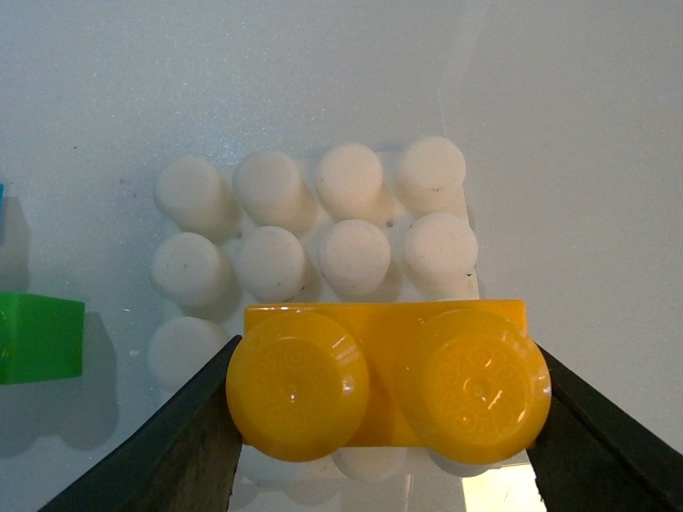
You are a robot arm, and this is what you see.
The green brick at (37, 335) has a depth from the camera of 0.149 m.
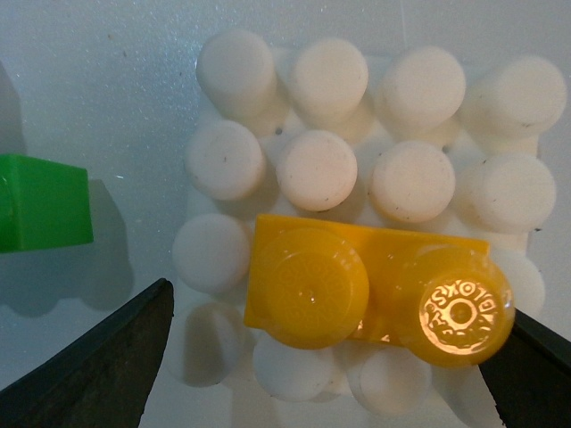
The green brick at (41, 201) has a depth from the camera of 0.119 m.
